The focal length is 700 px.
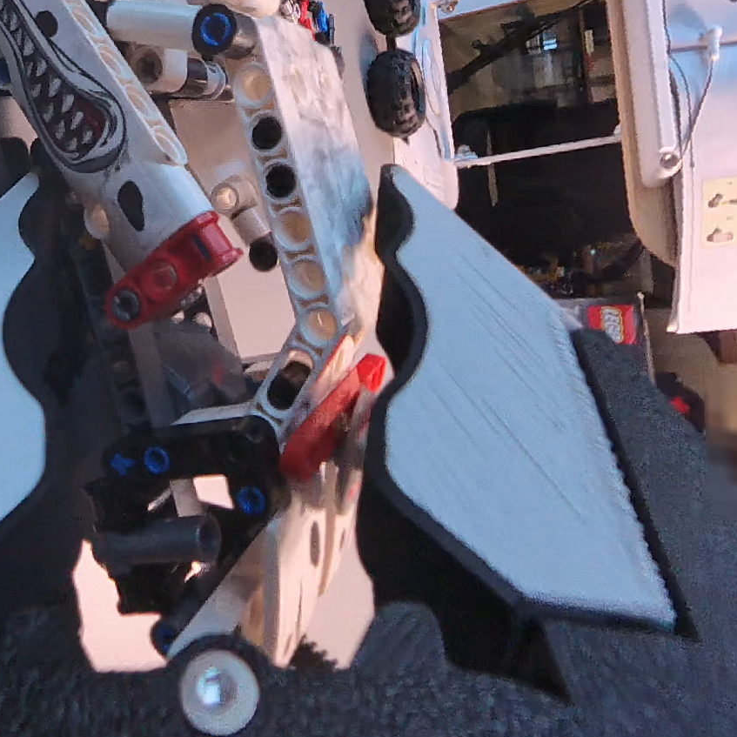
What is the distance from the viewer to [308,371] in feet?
0.391

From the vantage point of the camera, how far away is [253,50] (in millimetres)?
108

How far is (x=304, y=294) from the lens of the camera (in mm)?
115

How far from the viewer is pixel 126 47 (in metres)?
0.118

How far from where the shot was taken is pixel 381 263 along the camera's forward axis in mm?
132

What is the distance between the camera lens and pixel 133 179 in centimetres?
10.7

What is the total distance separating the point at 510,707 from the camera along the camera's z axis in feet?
0.195
